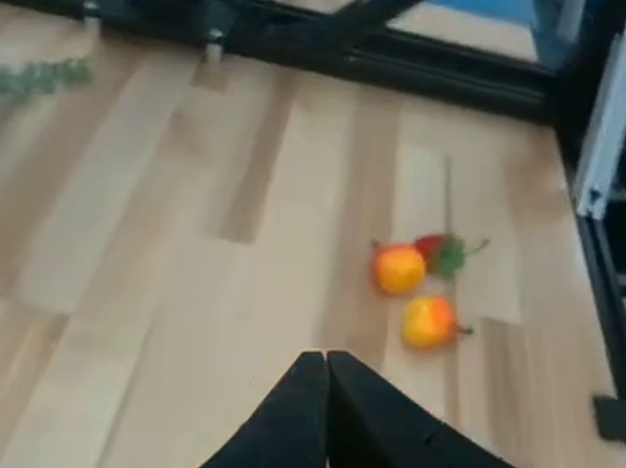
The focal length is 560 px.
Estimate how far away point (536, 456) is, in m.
0.299
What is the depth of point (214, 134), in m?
0.425
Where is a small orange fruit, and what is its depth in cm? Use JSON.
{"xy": [399, 266], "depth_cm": 33.7}
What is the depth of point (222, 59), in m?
0.489
